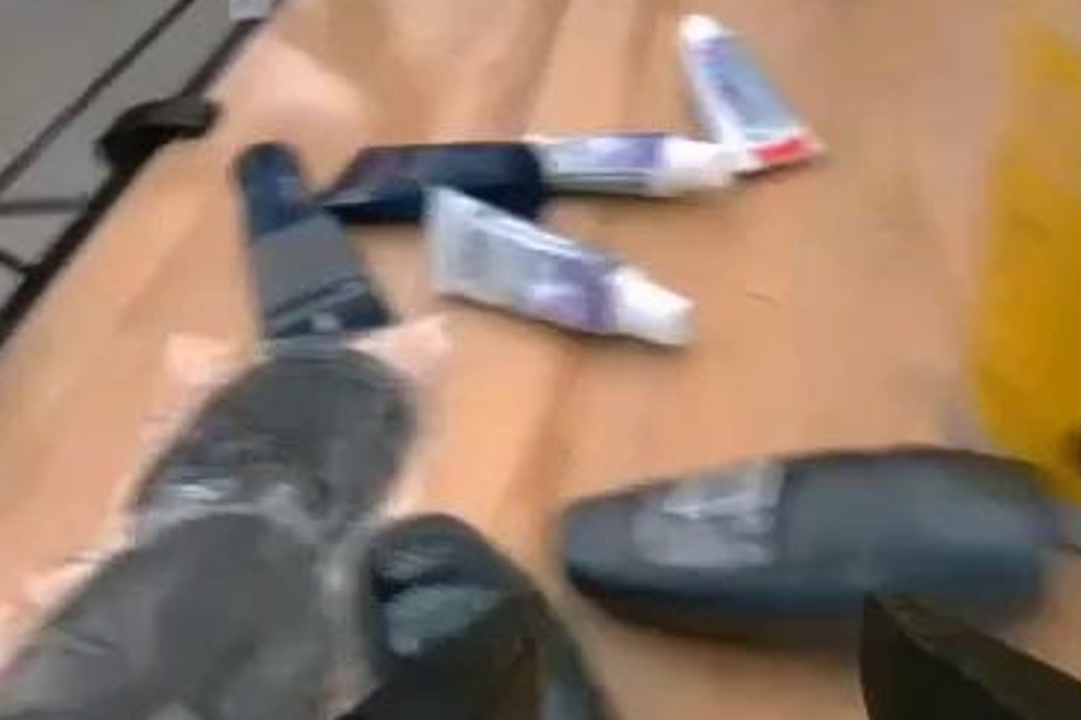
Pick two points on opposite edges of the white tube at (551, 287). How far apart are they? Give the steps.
Actual span ~ 2.7 cm
Opposite edges: (539, 318), (570, 242)
Span in the image = sqrt((570 - 539)**2 + (318 - 242)**2) = 82 px
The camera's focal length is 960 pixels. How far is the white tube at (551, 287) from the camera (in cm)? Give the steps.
Distance from the camera = focal length * actual span / span in the image = 960 * 2.7 / 82 = 31.6 cm
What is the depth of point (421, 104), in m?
0.44
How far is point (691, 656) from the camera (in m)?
0.23
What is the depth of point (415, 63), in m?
0.47
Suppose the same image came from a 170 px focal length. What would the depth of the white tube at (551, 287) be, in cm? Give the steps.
Distance from the camera = focal length * actual span / span in the image = 170 * 2.7 / 82 = 5.6 cm
